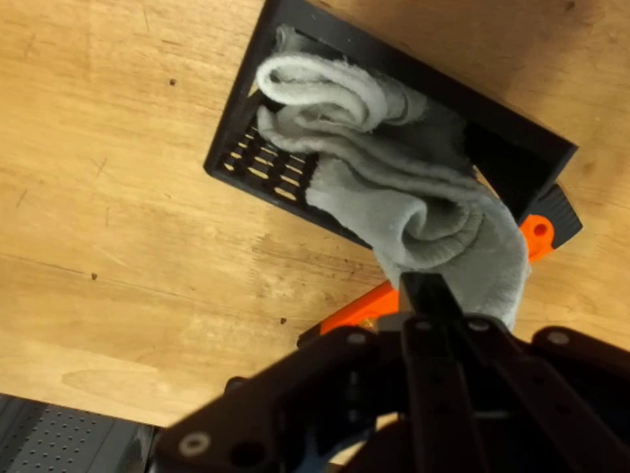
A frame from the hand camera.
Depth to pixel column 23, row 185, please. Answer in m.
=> 0.362 meters
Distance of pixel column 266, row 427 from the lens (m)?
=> 0.090 meters
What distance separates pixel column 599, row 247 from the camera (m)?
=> 0.350 meters
